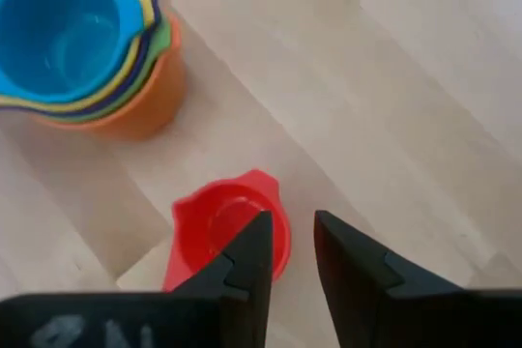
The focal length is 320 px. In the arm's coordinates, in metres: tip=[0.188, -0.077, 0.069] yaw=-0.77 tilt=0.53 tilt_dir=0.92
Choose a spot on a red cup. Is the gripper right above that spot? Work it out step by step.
Red cup: pixel (214, 213)
Spot straight below the gripper: (293, 226)
Offset right in the picture ≈ -0.044 m
Offset up in the picture ≈ 0.007 m
Picture right, in the arm's axes = (cos(yaw), sin(yaw)) = (cos(-0.77), sin(-0.77)) = (0.718, -0.696)
Picture up, in the arm's axes = (-sin(yaw), cos(yaw)) = (0.696, 0.718)
Move = offset right × picture right + offset up × picture up = -0.044 × (0.718, -0.696) + 0.007 × (0.696, 0.718) = (-0.027, 0.036) m
New position = tip + move = (0.188, -0.077) + (-0.027, 0.036) = (0.161, -0.041) m
Distance to move = √((-0.027)² + 0.036²) = 0.045 m
Lined up (within 0.02 m)? 0.045 ≥ 0.02, so no
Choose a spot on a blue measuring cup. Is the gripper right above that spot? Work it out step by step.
Blue measuring cup: pixel (44, 46)
Spot straight below the gripper: (293, 226)
Offset right in the picture ≈ -0.125 m
Offset up in the picture ≈ 0.089 m
Picture right, in the arm's axes = (cos(yaw), sin(yaw)) = (cos(-0.77), sin(-0.77)) = (0.718, -0.696)
Picture up, in the arm's axes = (-sin(yaw), cos(yaw)) = (0.696, 0.718)
Move = offset right × picture right + offset up × picture up = -0.125 × (0.718, -0.696) + 0.089 × (0.696, 0.718) = (-0.028, 0.151) m
New position = tip + move = (0.188, -0.077) + (-0.028, 0.151) = (0.160, 0.074) m
Distance to move = √((-0.028)² + 0.151²) = 0.154 m
Lined up (within 0.02 m)? 0.154 ≥ 0.02, so no
